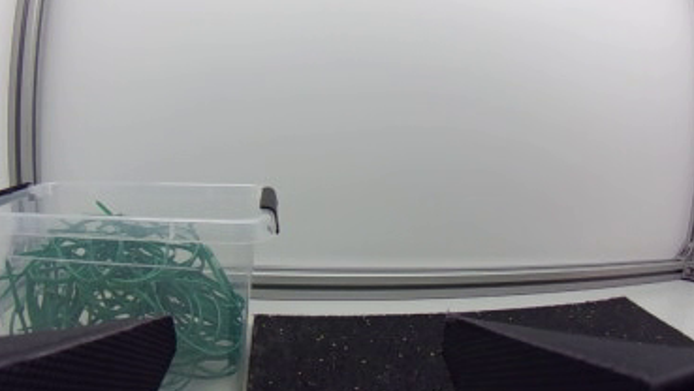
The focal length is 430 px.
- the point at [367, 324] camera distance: 50 centimeters
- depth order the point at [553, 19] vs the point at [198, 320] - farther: the point at [553, 19]
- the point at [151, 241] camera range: 28 centimeters
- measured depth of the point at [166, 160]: 58 centimeters
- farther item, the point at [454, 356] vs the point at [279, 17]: the point at [279, 17]
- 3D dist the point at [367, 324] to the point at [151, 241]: 30 centimeters
